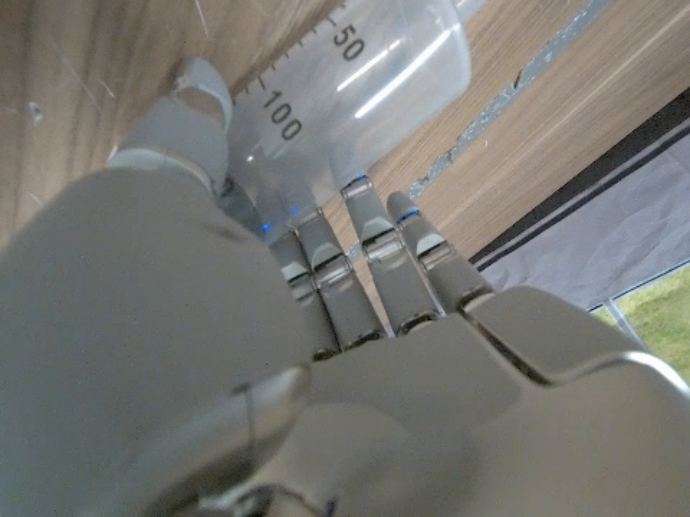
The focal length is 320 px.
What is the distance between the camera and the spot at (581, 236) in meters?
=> around 0.391 metres
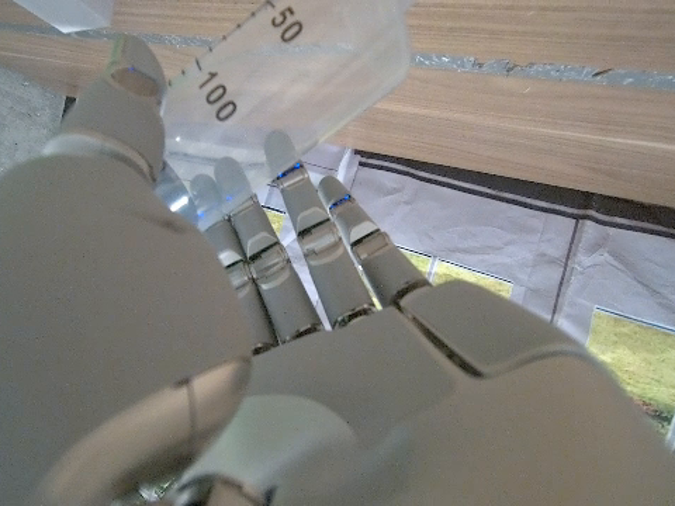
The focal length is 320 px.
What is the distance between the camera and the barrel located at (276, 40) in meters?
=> around 0.110 metres
